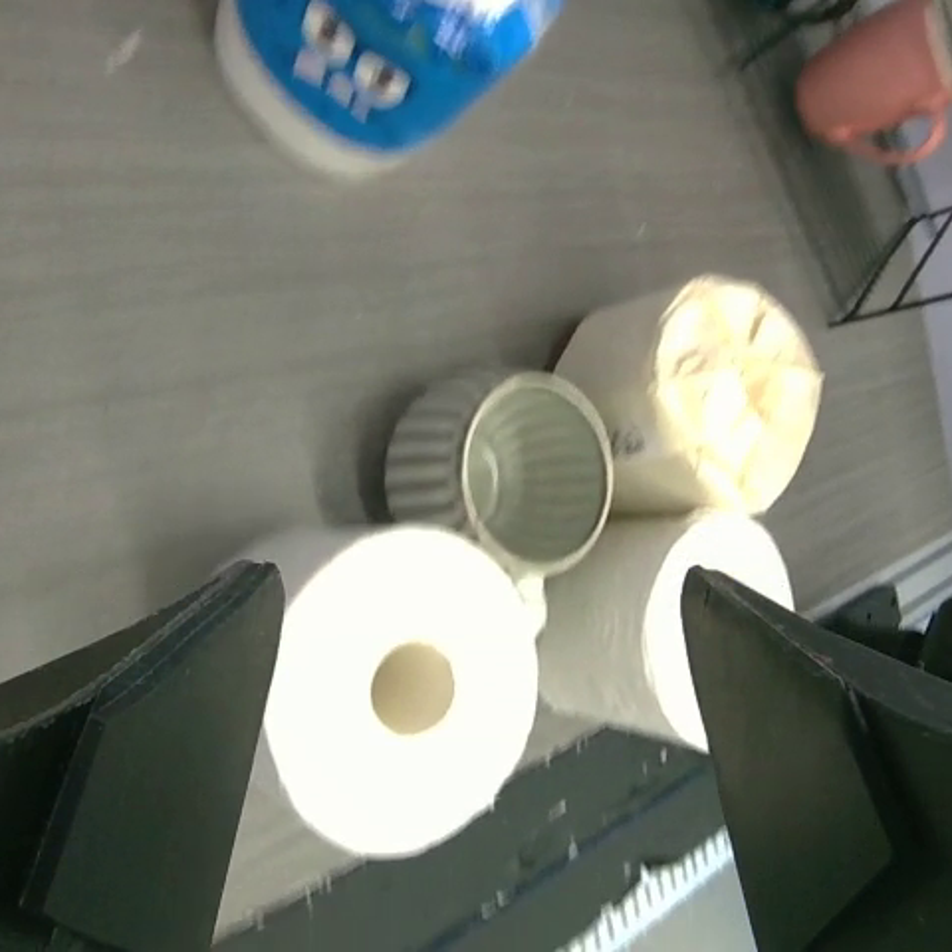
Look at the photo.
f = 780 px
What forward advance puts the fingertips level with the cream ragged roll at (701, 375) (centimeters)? 17.1cm more.
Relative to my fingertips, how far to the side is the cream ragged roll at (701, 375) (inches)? It comes to 3.7in right.
